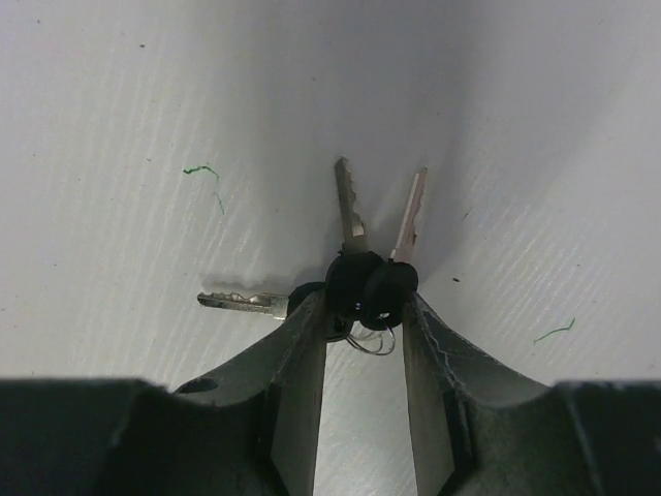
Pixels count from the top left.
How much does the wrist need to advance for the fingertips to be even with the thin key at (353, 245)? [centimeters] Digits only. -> 1.4
